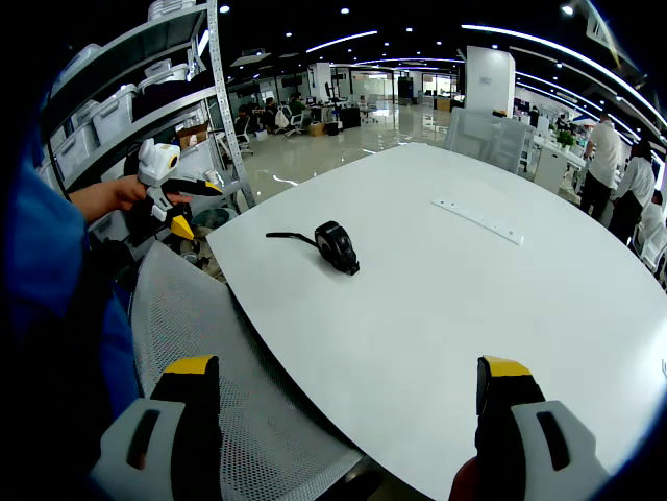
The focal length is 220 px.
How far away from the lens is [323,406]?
0.865 feet

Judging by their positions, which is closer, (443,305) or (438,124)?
(443,305)

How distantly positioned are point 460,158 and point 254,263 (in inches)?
40.26

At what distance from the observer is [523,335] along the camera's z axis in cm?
28.5

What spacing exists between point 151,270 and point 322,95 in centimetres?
576.9

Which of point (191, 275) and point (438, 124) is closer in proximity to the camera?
point (191, 275)

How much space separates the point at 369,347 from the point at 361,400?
88 mm

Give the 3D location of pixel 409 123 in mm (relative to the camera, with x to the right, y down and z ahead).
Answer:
(1586, -3101, 4362)

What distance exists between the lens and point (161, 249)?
0.304m

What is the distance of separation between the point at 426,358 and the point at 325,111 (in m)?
5.149

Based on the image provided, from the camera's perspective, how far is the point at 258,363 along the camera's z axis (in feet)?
1.071

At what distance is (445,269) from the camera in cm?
42.4

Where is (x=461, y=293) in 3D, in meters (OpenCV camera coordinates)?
(0.229, 0.072, 0.377)

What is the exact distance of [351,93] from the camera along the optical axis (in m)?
5.011

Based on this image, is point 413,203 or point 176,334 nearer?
point 176,334

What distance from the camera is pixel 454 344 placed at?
30.7 centimetres

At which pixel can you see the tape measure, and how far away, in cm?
(338, 246), 42.3 cm

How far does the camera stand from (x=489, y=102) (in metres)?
2.987

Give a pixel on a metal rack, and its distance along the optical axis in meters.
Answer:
(213, 94), 0.704 meters

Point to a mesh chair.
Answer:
(199, 303)
